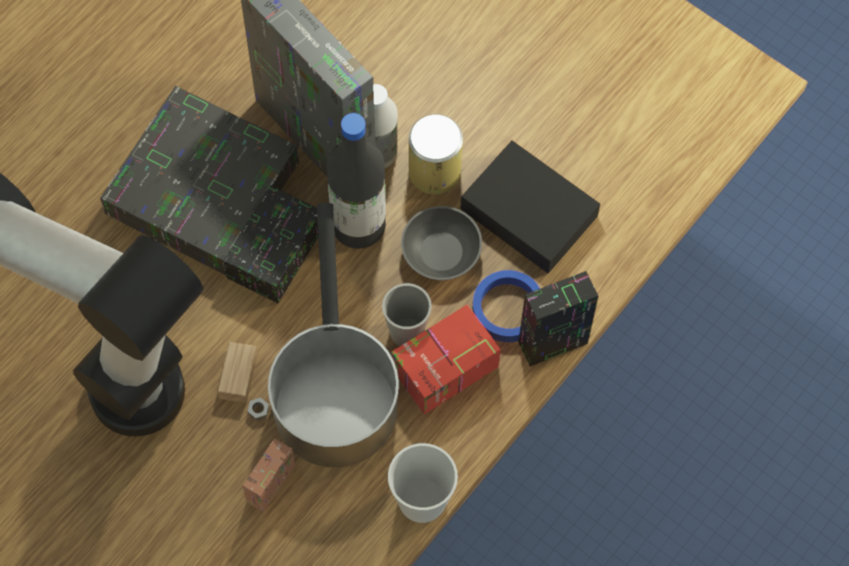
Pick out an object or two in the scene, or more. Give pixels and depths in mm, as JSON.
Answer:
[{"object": "box", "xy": [197, 177], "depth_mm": 2767}]

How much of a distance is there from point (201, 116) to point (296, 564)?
650 mm

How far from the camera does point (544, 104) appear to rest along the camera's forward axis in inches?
113.21

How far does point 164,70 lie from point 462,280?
1.775 ft

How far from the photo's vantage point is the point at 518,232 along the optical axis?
2.748 m

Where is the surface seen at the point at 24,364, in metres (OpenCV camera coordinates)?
(-0.543, 0.111, 2.713)

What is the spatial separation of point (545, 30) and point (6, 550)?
1066 millimetres

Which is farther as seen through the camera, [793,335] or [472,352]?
[793,335]

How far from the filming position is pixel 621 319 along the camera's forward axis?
3.657 m

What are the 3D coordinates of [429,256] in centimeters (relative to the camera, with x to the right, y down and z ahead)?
(0.7, -3.7, 277.6)

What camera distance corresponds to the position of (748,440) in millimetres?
3567

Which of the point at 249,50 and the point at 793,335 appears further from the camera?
the point at 793,335

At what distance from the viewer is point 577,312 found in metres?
2.598

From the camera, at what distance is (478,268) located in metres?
2.774

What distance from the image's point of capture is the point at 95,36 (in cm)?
291.4

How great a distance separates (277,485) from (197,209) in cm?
40.5

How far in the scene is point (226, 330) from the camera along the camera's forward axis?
273.5 centimetres

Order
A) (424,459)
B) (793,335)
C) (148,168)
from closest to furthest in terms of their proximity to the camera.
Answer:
(424,459), (148,168), (793,335)
